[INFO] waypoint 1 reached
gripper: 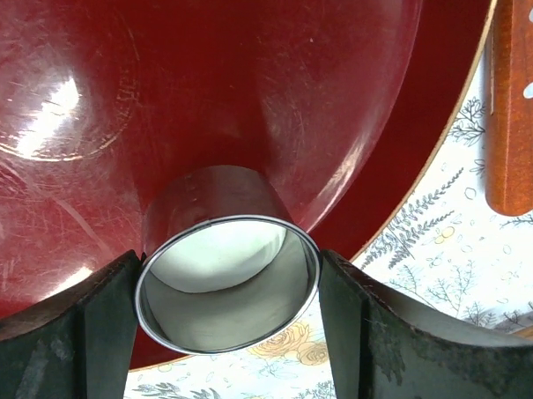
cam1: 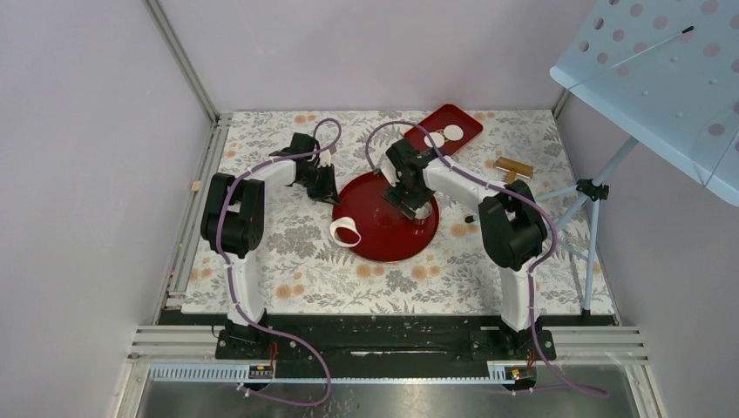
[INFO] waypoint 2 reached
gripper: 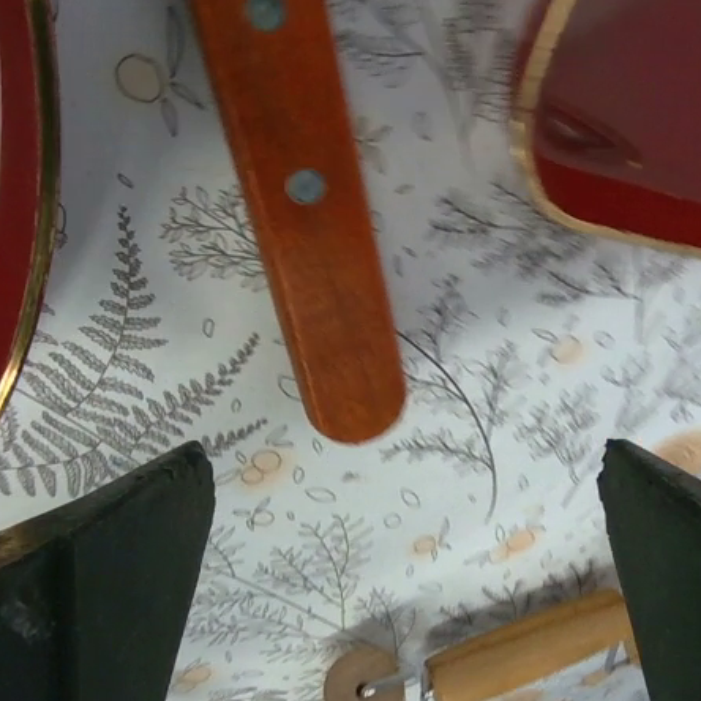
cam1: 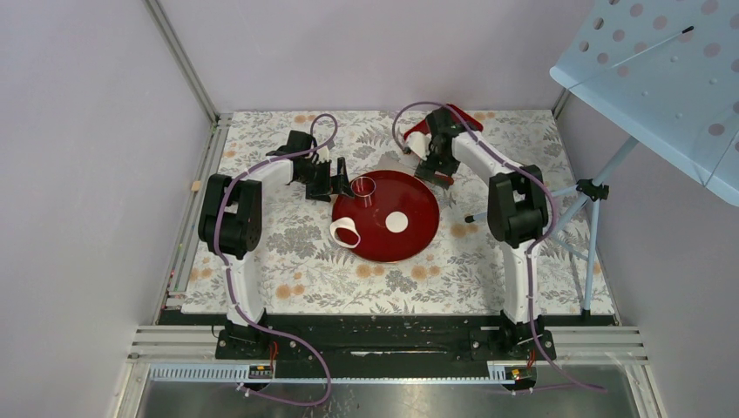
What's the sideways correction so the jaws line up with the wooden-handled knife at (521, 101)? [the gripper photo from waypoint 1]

Right: 12.2 centimeters.

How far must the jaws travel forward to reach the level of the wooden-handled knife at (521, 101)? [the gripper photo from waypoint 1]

About 5.5 centimeters.

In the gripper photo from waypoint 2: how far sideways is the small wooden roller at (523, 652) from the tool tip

Right: 4.8 centimeters.

